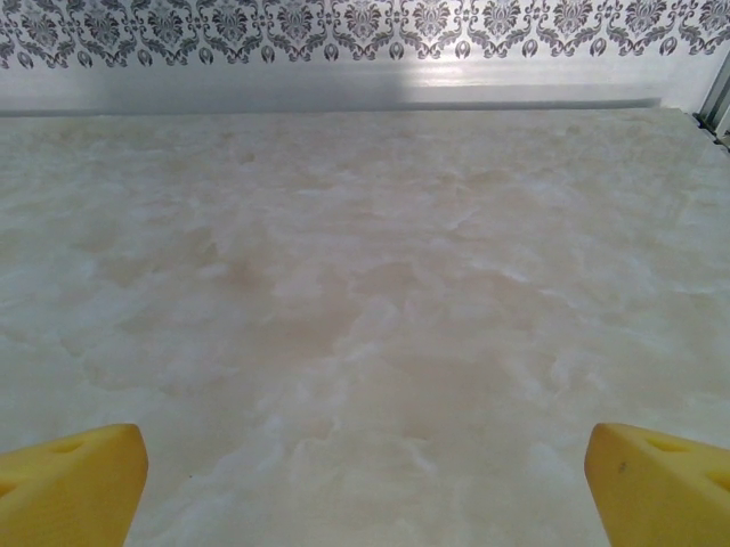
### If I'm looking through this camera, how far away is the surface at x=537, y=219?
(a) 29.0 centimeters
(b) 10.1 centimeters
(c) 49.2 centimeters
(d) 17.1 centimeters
a

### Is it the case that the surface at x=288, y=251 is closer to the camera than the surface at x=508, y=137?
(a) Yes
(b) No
a

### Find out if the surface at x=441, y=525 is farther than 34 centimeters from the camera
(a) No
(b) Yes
a

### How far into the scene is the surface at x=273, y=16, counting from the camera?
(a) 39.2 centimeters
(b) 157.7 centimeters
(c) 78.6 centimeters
a

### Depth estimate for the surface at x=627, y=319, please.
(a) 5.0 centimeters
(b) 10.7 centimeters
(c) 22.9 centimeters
c

